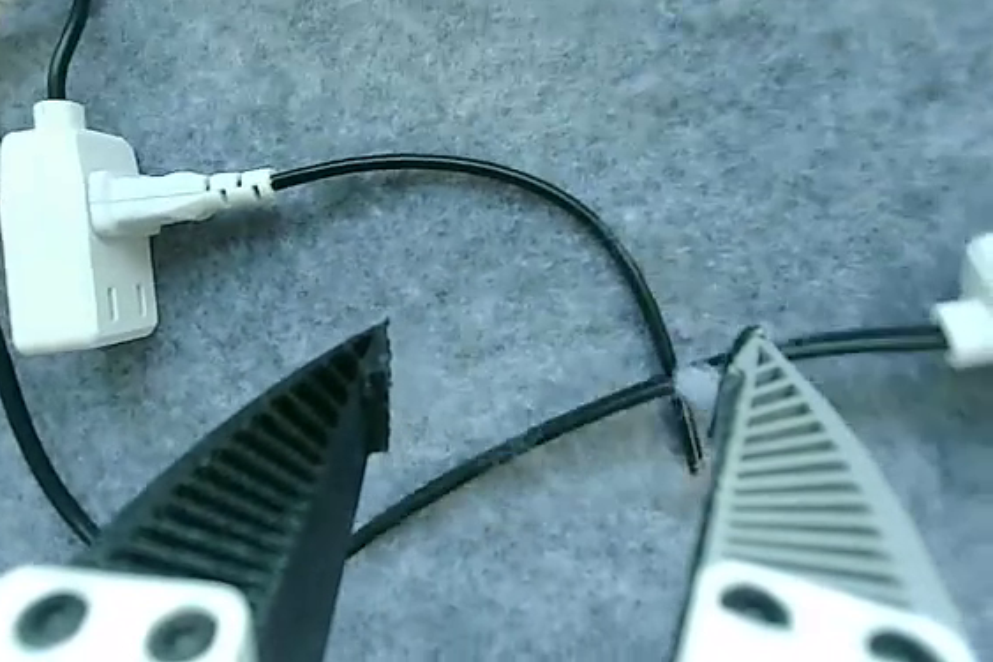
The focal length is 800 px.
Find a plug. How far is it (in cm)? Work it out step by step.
Pixel: (173, 193)
Opposite edges: (89, 205), (272, 201)
Size in pixels = √((272 − 89)² + (205 − 201)²) = 183 px
Real size ≈ 3.9 cm
Depth = focal length × real size ÷ size in pixels = 800 × 3.9 ÷ 183 = 17.0 cm
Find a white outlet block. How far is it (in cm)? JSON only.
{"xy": [73, 240], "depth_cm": 17.3}
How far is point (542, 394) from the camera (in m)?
0.173
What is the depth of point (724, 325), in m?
0.164
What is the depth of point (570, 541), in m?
0.171
